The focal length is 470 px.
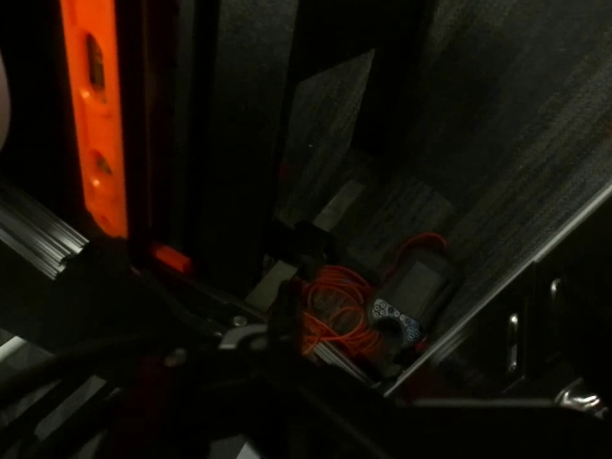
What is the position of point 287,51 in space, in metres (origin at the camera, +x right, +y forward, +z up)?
(-0.009, 0.228, 0.086)

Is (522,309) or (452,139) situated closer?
(522,309)

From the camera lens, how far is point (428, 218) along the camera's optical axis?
1.130 meters

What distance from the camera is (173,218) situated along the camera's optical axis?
293mm

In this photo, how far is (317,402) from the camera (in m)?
0.087

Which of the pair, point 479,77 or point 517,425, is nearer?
point 517,425

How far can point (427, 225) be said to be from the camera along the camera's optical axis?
1140mm

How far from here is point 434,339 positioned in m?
1.211

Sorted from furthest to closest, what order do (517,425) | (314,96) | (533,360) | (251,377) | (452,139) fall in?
(314,96) → (452,139) → (533,360) → (251,377) → (517,425)

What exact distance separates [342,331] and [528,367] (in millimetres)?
712

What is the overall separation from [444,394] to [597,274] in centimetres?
60.0

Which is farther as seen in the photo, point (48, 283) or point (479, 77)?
point (479, 77)

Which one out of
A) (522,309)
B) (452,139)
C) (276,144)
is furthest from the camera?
(452,139)

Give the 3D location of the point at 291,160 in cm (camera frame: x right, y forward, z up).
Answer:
(-3.7, 121.7, 17.9)

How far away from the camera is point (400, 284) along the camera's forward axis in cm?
118.0

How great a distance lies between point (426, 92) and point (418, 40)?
0.108m

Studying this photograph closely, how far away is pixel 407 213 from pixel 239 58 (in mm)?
954

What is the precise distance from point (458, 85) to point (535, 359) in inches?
22.87

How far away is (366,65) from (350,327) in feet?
2.336

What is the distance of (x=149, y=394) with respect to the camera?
0.319 ft

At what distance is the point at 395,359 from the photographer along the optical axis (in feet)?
4.159

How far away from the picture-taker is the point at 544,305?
2.435 ft

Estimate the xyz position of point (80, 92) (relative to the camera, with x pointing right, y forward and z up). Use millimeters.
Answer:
(-114, 247, 69)
